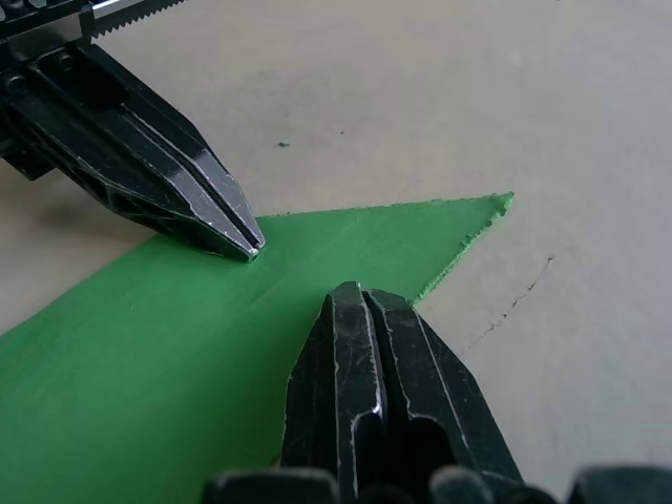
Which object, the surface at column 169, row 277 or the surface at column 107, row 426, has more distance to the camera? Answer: The surface at column 169, row 277
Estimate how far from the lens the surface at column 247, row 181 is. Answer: 14 cm
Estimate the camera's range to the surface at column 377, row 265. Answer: 11 cm
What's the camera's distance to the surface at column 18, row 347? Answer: 11 cm
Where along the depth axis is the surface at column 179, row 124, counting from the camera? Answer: 12 cm
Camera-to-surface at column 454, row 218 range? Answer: 12 cm
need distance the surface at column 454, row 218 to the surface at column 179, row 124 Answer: 8 cm
